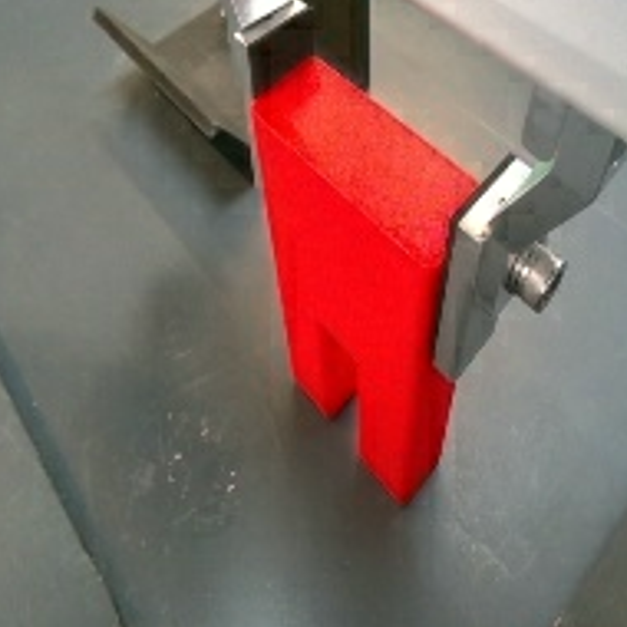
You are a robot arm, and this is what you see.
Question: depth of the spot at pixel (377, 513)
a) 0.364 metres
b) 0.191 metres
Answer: b)

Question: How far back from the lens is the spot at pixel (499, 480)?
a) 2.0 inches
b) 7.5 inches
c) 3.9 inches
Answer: b)

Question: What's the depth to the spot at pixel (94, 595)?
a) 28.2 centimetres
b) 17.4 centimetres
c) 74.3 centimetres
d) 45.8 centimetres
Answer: b)

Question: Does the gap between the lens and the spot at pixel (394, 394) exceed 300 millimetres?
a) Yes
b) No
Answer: b)

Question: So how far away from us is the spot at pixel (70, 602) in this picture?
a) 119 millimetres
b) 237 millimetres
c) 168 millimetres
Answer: c)

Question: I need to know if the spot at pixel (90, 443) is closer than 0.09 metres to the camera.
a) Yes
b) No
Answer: b)

